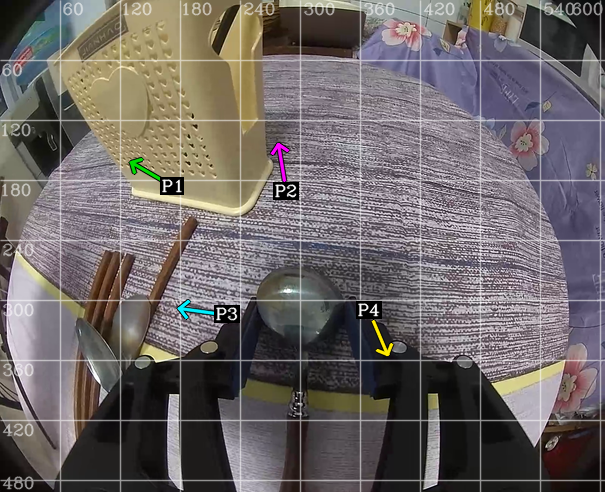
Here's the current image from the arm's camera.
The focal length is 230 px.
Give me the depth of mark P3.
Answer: 12.7 centimeters
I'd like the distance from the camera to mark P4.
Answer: 7.4 centimeters
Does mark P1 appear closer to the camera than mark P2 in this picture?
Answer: yes
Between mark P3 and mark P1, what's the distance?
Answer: 12.0 centimeters
